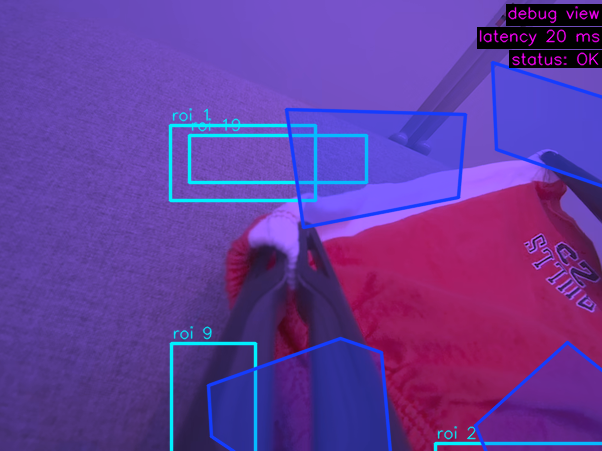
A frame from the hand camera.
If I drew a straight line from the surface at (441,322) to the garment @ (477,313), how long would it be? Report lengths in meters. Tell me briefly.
Around 0.024m, point to point.

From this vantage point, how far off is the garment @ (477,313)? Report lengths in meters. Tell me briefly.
It's roughly 0.155m from the lens.

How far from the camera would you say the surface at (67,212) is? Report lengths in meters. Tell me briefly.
Looks like 0.114m.

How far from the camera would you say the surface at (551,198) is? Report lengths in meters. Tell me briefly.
Approximately 0.269m.

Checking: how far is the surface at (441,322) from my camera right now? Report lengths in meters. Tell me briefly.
0.146m, roughly.

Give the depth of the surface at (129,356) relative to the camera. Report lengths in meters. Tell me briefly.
The surface at (129,356) sits about 0.097m away.

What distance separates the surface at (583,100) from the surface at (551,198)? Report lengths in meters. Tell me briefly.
Close to 0.489m.

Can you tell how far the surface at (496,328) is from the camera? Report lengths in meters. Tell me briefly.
It's roughly 0.154m from the lens.

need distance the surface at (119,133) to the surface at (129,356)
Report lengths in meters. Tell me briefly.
Best guess: 0.110m.

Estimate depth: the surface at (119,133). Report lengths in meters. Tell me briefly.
About 0.149m from the camera.

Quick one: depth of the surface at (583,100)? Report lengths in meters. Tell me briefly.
It's 0.573m away.

